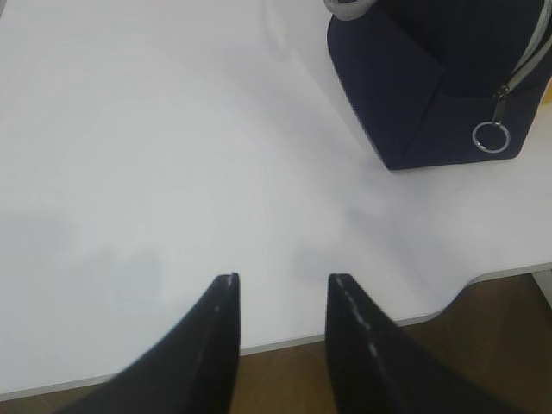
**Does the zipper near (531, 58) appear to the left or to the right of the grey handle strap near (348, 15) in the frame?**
right

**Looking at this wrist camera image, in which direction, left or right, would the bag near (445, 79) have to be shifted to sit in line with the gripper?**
left

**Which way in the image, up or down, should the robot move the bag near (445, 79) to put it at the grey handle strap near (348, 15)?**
up

